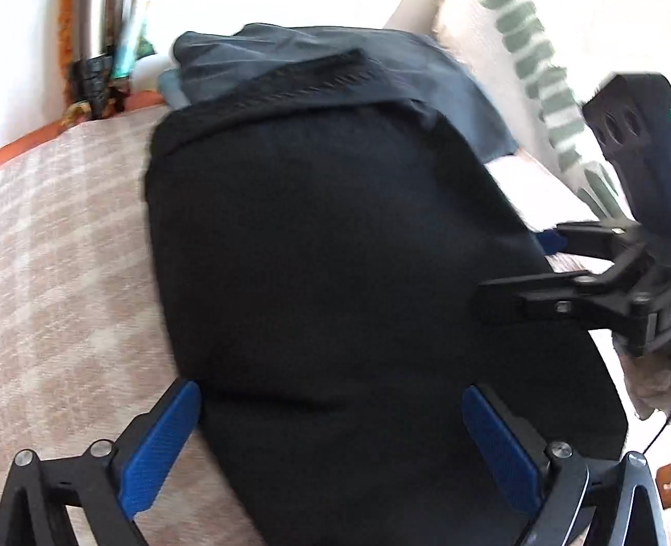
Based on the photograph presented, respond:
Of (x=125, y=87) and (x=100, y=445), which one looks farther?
(x=125, y=87)

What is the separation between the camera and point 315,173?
132 millimetres

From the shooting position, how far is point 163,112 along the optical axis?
245 millimetres

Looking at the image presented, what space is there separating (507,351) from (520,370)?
0.038ft

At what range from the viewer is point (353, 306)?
4.77 inches

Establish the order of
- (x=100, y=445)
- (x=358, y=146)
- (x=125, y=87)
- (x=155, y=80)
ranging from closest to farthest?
(x=100, y=445) < (x=358, y=146) < (x=125, y=87) < (x=155, y=80)

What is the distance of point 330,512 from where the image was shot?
8.3 centimetres

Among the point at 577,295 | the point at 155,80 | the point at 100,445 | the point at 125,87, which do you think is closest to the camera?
the point at 100,445

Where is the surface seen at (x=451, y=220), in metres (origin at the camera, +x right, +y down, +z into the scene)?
(0.057, -0.026, 0.147)

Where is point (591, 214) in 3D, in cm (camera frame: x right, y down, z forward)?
(34.6, -8.4, 32.0)

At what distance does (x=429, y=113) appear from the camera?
16.0 centimetres

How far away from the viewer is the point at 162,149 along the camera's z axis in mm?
133

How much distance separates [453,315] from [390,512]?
0.082m

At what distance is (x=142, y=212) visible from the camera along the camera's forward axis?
0.163 metres

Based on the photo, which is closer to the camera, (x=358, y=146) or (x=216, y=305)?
(x=216, y=305)

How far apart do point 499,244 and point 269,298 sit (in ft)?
0.380

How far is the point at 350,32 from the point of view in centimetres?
26.0

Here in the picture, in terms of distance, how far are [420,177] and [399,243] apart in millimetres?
42

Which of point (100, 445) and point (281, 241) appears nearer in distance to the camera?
point (100, 445)

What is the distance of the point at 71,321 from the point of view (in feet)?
0.366

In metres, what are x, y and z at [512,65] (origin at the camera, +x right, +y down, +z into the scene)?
(0.290, -0.344, 0.378)

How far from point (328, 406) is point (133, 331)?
91 mm

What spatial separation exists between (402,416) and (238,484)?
65mm
